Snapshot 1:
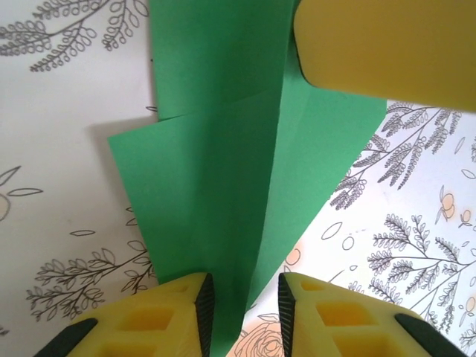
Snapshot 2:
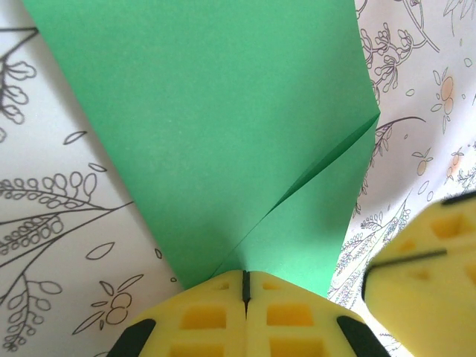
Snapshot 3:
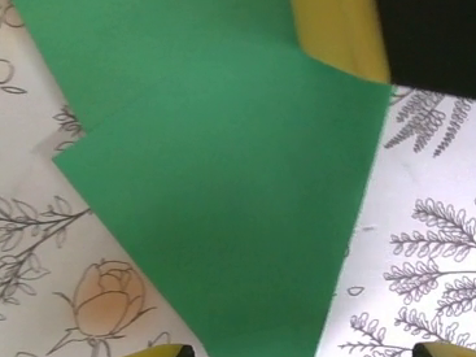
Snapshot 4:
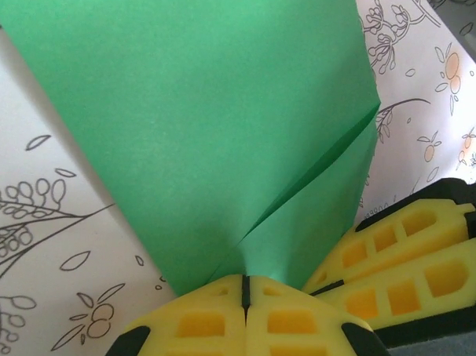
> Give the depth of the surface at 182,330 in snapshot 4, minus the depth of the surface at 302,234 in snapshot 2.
-0.039 metres
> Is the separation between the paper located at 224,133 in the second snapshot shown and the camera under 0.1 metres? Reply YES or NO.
YES
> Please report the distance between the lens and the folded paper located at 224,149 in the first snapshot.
approximately 0.091 metres
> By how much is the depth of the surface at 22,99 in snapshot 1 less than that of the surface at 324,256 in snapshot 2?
0.047 metres
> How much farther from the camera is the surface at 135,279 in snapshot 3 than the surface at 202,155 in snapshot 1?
0.036 metres
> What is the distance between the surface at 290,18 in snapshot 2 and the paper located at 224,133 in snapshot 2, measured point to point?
approximately 0.040 metres
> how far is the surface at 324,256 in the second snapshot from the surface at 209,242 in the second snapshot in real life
approximately 0.055 metres
